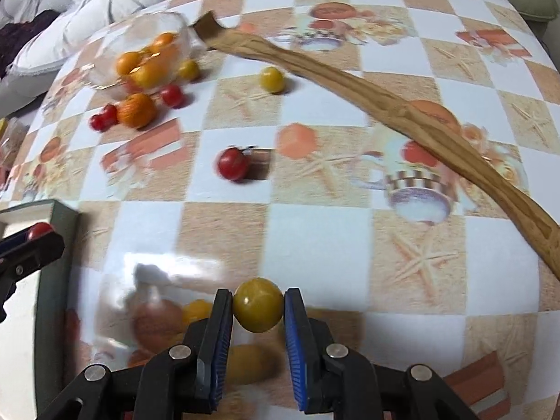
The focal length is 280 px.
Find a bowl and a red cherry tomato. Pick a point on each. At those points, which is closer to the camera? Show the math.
Bowl: at (144, 28), depth ≈ 26.1 cm
Red cherry tomato: at (234, 163), depth ≈ 18.4 cm
Comparison: 18.4 < 26.1
Answer: red cherry tomato
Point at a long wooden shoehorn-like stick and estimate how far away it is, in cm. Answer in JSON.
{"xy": [387, 107], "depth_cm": 17.4}
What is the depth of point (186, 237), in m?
0.196
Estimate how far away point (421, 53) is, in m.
0.191
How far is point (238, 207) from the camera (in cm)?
19.2
